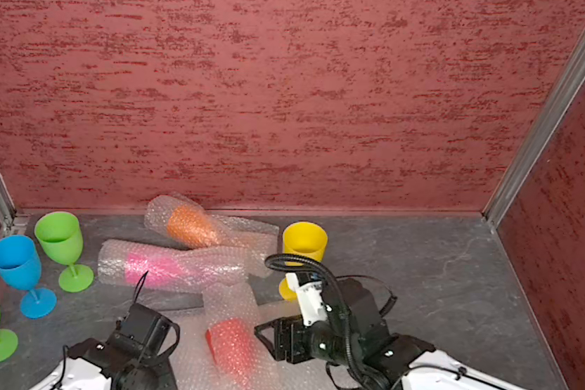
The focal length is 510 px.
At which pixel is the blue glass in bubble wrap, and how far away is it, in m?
(12, 256), 0.994 m
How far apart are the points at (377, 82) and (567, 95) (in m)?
0.38
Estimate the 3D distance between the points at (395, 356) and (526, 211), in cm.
73.5
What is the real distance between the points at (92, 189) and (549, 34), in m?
0.98
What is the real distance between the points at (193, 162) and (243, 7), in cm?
36.5
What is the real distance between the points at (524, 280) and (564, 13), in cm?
55.5
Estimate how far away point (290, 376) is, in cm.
94.7
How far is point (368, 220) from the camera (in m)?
1.23
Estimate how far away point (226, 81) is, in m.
0.98
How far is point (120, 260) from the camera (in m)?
1.03
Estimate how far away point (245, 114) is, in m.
1.03
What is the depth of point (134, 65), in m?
0.96
